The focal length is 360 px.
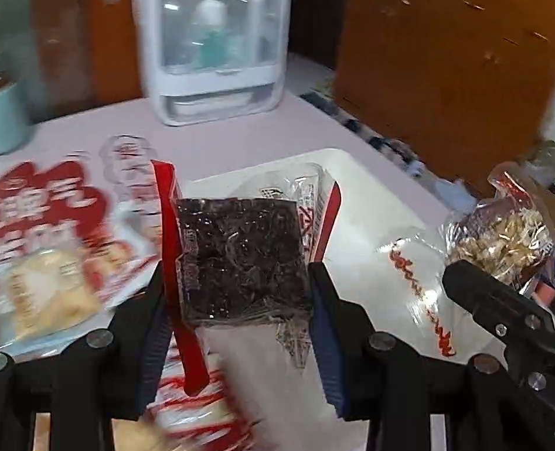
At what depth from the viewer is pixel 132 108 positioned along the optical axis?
0.67m

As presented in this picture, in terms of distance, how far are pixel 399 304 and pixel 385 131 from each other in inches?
74.65

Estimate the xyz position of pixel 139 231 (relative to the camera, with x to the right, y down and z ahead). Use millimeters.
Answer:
(-152, 8, 380)

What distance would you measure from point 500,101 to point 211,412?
1.77 m

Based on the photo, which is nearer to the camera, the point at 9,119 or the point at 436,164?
the point at 9,119

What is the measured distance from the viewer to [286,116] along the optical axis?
0.71 meters

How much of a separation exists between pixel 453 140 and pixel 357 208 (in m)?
1.57

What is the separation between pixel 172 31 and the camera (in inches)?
20.09

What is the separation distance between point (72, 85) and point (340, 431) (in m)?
0.77

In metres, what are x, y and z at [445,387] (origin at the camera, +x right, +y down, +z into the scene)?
(0.040, 0.039, 0.072)

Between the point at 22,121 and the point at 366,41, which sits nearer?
the point at 22,121

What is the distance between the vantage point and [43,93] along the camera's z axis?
24.16 inches

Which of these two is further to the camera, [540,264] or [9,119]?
[9,119]

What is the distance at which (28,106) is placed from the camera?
1.985 ft

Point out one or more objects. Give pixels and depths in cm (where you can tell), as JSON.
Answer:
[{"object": "white tray", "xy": [361, 194], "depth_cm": 46.2}, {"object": "clear door", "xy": [212, 42]}]

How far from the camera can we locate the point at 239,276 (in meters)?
0.11

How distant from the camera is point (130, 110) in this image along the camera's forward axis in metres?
0.66

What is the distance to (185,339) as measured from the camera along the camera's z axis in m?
0.11
